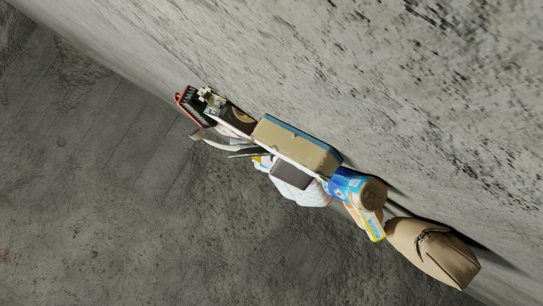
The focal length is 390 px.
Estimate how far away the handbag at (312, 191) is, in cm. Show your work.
Opposite edges: (275, 186), (332, 197)
True size across the view ≈ 14.9 cm
Size in the image = √((332 - 275)² + (197 - 186)²) = 58 px
Distance from the camera = focal length × true size / size in the image = 390 × 14.9 / 58 = 100.2 cm
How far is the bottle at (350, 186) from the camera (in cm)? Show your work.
Opposite edges: (322, 181), (381, 208)
True size across the view ≈ 13.2 cm
Size in the image = √((381 - 322)² + (208 - 181)²) = 65 px
Distance from the camera = focal length × true size / size in the image = 390 × 13.2 / 65 = 79.2 cm
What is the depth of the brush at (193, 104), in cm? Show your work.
Opposite edges: (185, 86), (213, 127)
True size across the view ≈ 13.7 cm
Size in the image = √((213 - 185)² + (127 - 86)²) = 50 px
Distance from the camera = focal length × true size / size in the image = 390 × 13.7 / 50 = 106.9 cm
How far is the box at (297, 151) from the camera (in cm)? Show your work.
Opposite edges: (257, 123), (336, 169)
True size across the view ≈ 17.4 cm
Size in the image = √((336 - 257)² + (169 - 123)²) = 91 px
Distance from the camera = focal length × true size / size in the image = 390 × 17.4 / 91 = 74.6 cm
